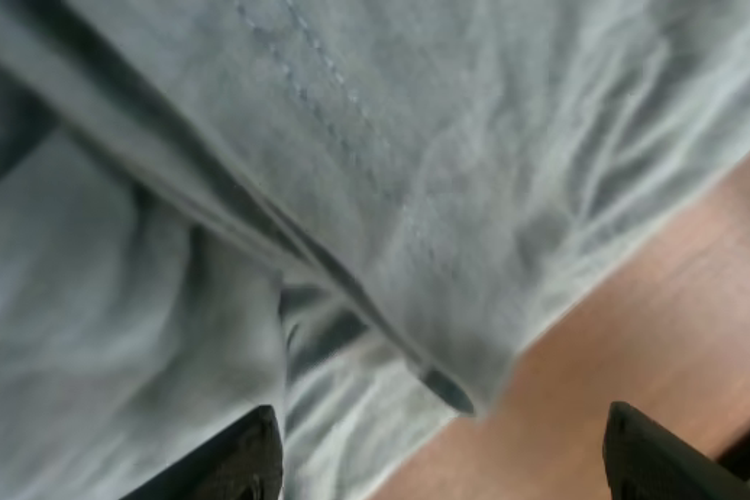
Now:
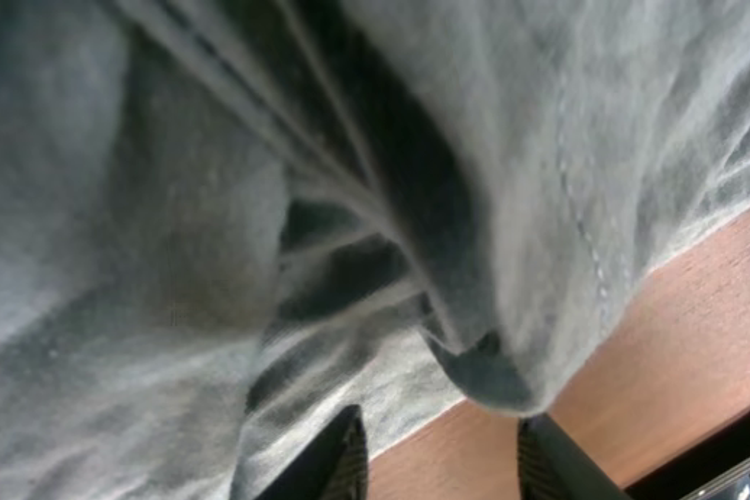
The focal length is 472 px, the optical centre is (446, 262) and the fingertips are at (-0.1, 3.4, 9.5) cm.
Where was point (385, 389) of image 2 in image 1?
[390, 410]
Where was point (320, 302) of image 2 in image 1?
[329, 347]
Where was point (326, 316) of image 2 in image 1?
[335, 357]
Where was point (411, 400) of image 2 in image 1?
[414, 418]
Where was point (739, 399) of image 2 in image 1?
out of view
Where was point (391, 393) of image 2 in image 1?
[396, 413]
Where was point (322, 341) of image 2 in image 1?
[333, 376]
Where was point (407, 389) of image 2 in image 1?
[408, 409]
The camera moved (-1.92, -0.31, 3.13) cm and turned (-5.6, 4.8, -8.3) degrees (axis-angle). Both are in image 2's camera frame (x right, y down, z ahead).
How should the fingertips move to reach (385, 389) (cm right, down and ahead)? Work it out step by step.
Same point in image 1: (390, 410)
Lens distortion: small
Without the rotation = (390, 410) rotated by (5.6, -4.8, 8.3) degrees = (334, 350)
Parallax in x = 334 - 385 = -51 px
Pixels from centre = 334 - 446 = -112 px
Depth = (focal length * move right - pixels from centre * move ahead) / parallax = (472 * (-1.92) - (-112) * 3.13) / (-51) = (-906.24 - (-350.56)) / (-51) = -555.68 / (-51) = 10.9 cm
Right of the camera = (x - centre x) * depth / focal length = (385 - 446) * 10.9 / 472 = -1.4 cm
Down from the camera = (y - centre y) * depth / focal length = (389 - 262) * 10.9 / 472 = 2.9 cm
From the fingertips = (right, down, depth) - fingertips = (-1.4, 2.9, 10.9) - (-0.1, 3.4, 9.5) = (-1.3, -0.5, 1.4) cm
Between the fingers? maybe
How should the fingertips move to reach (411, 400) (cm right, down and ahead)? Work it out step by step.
Same point in image 1: (414, 418)
Lens distortion: small
Without the rotation = (414, 418) rotated by (5.6, -4.8, 8.3) degrees = (357, 361)
Parallax in x = 357 - 411 = -54 px
Pixels from centre = 357 - 446 = -89 px
Depth = (focal length * move right - pixels from centre * move ahead) / parallax = (472 * (-1.92) - (-89) * 3.13) / (-54) = (-906.24 - (-278.57)) / (-54) = -627.67 / (-54) = 11.6 cm
Right of the camera = (x - centre x) * depth / focal length = (411 - 446) * 11.6 / 472 = -0.9 cm
Down from the camera = (y - centre y) * depth / focal length = (400 - 262) * 11.6 / 472 = 3.4 cm
From the fingertips = (right, down, depth) - fingertips = (-0.9, 3.4, 11.6) - (-0.1, 3.4, 9.5) = (-0.8, 0.0, 2.1) cm
Between the fingers? no
